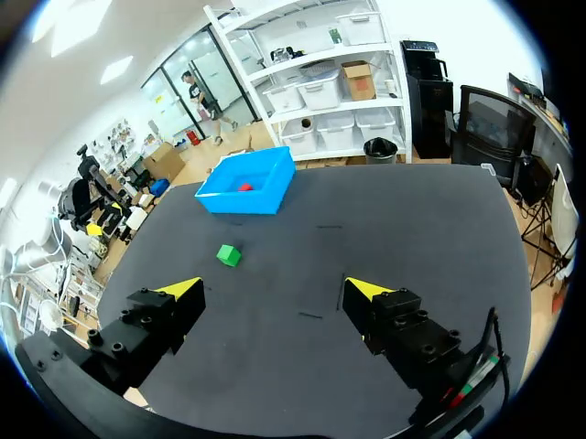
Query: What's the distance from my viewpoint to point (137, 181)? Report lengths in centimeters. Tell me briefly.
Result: Estimated at 312.5 cm.
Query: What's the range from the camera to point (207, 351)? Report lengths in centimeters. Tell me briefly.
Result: 25.2 cm, roughly.
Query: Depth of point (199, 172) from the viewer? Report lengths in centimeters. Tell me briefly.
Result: 274.1 cm from the camera.
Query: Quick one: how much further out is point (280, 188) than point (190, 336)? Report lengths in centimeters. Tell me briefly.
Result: I'd say 15.0 cm.
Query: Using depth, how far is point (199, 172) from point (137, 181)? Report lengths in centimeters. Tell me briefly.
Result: Roughly 171.8 cm.
